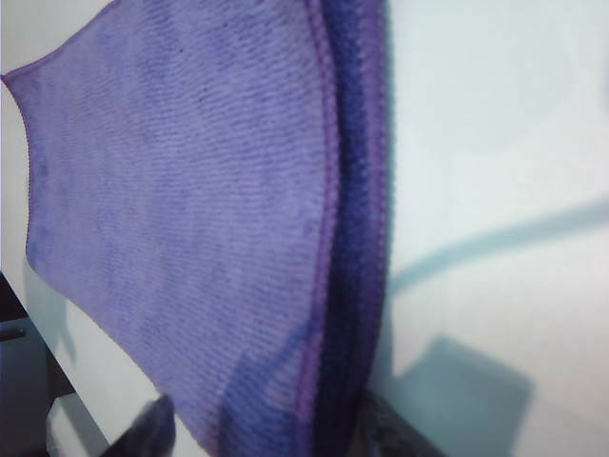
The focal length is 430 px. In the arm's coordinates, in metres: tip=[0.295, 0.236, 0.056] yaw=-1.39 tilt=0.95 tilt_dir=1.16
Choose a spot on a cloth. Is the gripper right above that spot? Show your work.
Cloth: at (206, 135)
Where the gripper would land: (288, 389)
Offset right in the picture ≈ -0.050 m
Offset up in the picture ≈ 0.062 m
Picture right, in the arm's axes = (cos(yaw), sin(yaw)) = (cos(-1.39), sin(-1.39)) = (0.180, -0.984)
Picture up, in the arm's axes = (-sin(yaw), cos(yaw)) = (0.984, 0.180)
Move = offset right × picture right + offset up × picture up = -0.050 × (0.180, -0.984) + 0.062 × (0.984, 0.180) = (0.052, 0.060) m
New position = tip + move = (0.295, 0.236) + (0.052, 0.060) = (0.347, 0.296) m
Length of the move = √(0.052² + 0.060²) = 0.079 m
Lined up (within 0.02 m)? 0.079 ≥ 0.02, so no
